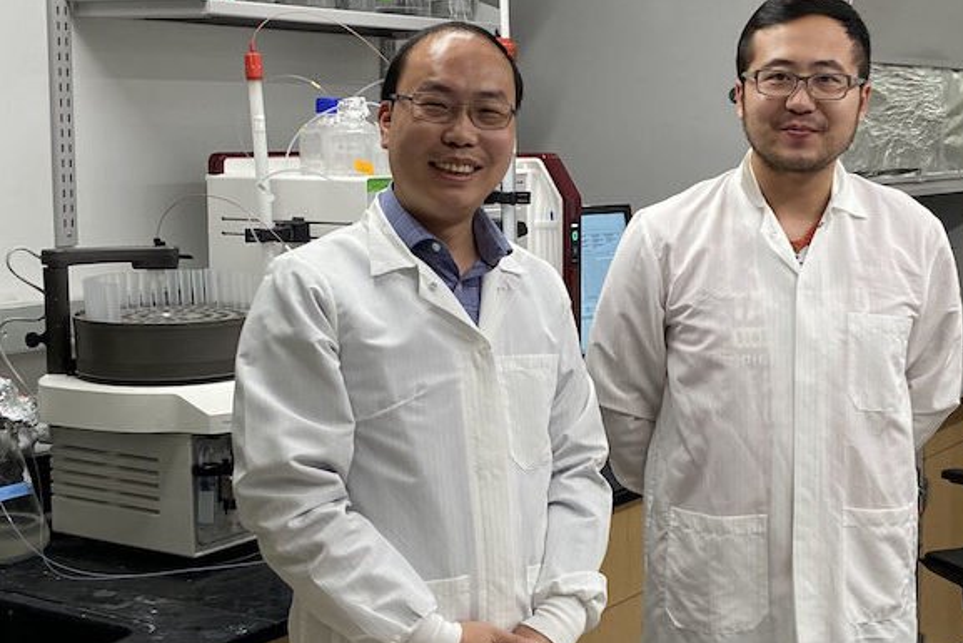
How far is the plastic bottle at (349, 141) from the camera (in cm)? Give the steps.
Edge pixels: (353, 96), (353, 175)
Actual size ≈ 14.0 cm
Size in pixels = 175 − 96 = 79 px
Focal length ≈ 1400 px
Depth = focal length × actual size / size in pixels = 1400 × 14.0 / 79 = 248.1 cm
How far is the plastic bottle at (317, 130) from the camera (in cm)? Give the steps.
Edge pixels: (323, 97), (307, 173)
Actual size ≈ 13.9 cm
Size in pixels = √((323 − 307)² + (173 − 97)²) = 78 px
Depth = focal length × actual size / size in pixels = 1400 × 13.9 / 78 = 249.5 cm
